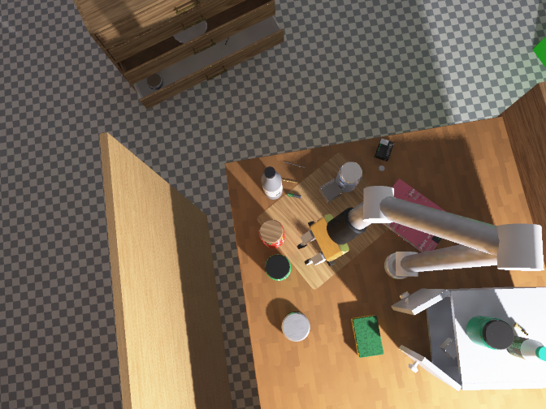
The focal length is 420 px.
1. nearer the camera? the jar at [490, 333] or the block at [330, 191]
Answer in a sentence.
When the jar at [490, 333] and the block at [330, 191] are compared by distance to the camera, the closer is the jar.
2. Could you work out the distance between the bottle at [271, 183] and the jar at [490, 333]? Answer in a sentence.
Going straight from the bottle at [271, 183] to the jar at [490, 333] covers 0.65 m.
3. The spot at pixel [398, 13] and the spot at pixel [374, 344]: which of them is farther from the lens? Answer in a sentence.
Checking the spot at pixel [398, 13] against the spot at pixel [374, 344], the farther from the camera turns out to be the spot at pixel [398, 13].
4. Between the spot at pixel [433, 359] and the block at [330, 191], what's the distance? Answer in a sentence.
The 3D distance between the spot at pixel [433, 359] and the block at [330, 191] comes to 0.58 m.
